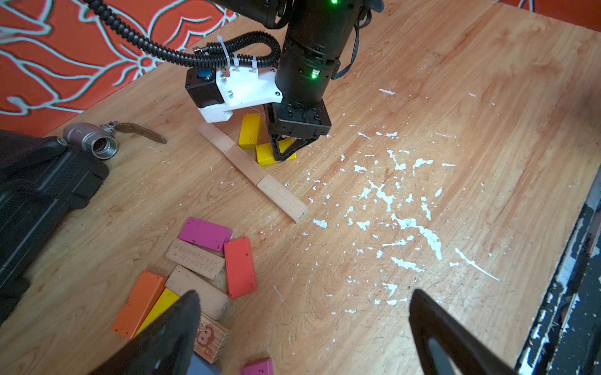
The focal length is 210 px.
Can you tell how far the orange block at (138, 303) is from the camera? 24.1 cm
Which has the larger distance to the camera, the metal valve at (94, 142) or the red block at (240, 266)? the metal valve
The magenta block at (205, 233) from the red block at (240, 266), distance? 6.5 cm
Range to pixel (70, 41)? 36.7 cm
